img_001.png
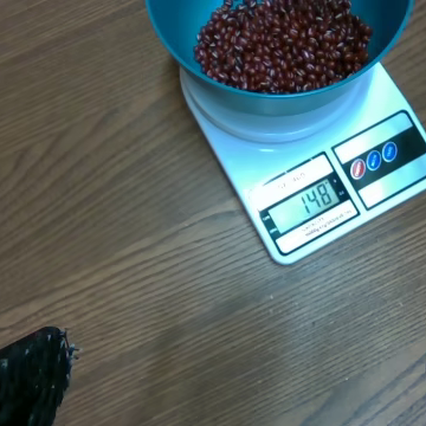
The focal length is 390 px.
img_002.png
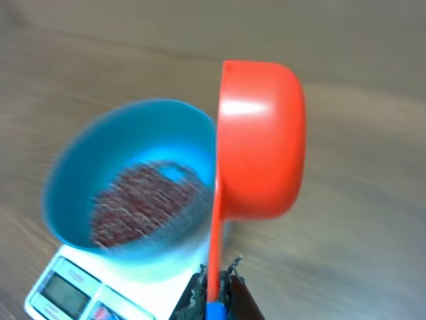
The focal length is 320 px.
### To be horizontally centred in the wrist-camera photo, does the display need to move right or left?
right

